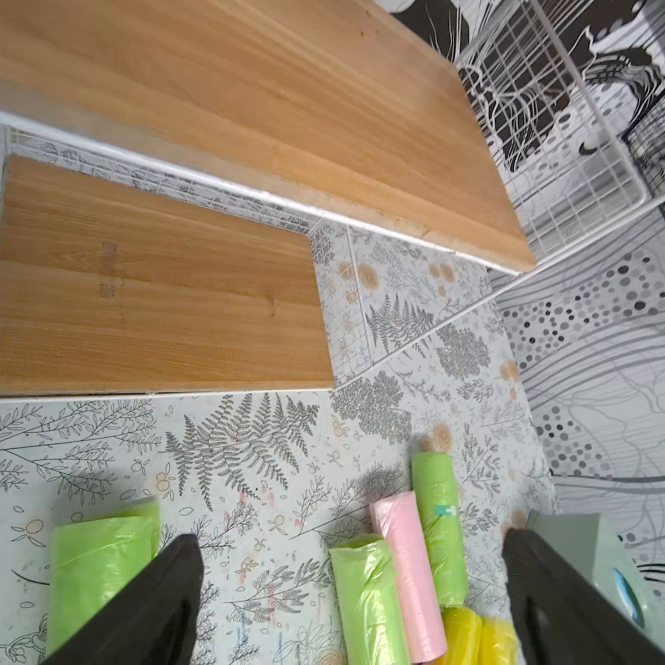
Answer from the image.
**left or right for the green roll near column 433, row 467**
Right

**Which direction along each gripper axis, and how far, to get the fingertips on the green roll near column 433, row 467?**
98 mm right / 240 mm down / 264 mm forward

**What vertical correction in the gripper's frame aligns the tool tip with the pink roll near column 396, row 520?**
239 mm down

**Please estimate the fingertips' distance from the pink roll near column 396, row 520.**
312 mm

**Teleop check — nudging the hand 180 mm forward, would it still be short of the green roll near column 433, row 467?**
Yes

